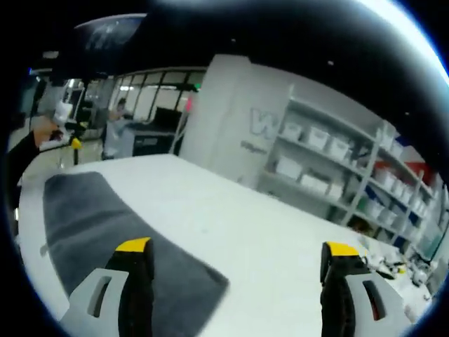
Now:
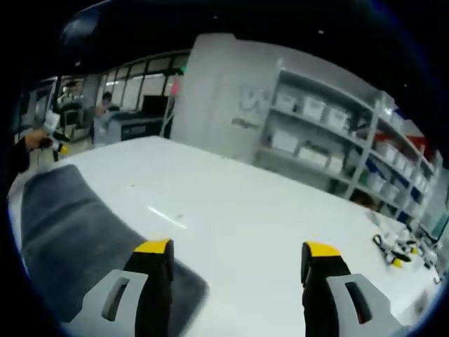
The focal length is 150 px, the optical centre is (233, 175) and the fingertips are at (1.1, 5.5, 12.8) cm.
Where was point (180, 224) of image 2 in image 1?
[203, 237]
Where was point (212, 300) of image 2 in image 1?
[232, 293]
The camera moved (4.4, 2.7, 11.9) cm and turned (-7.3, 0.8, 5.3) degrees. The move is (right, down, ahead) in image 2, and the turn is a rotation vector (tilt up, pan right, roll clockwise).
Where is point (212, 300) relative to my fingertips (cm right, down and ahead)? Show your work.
In image 1: (232, 293)
Lens distortion: large, but it mostly cancels out here
Without the rotation = (232, 293) rotated by (7.3, -0.8, -5.3) degrees = (239, 264)
Disparity in y = 264 - 300 = -36 px
Pixels from centre = 264 - 175 = 89 px
Depth = (focal length × move down - pixels from centre × move ahead) / disparity = (150 × 2.7 - 89 × 11.9) / (-36) = (405 - 1059.1) / (-36) = -654.1 / (-36) = 18.2 cm
Right of the camera ≈ -3.5 cm
Down from the camera ≈ 21.0 cm
From the fingertips = (right, down, depth) - fingertips = (-3.5, 21.0, 18.2) - (1.1, 5.5, 12.8) = (-4.6, 15.5, 5.4) cm
Between the fingers? no
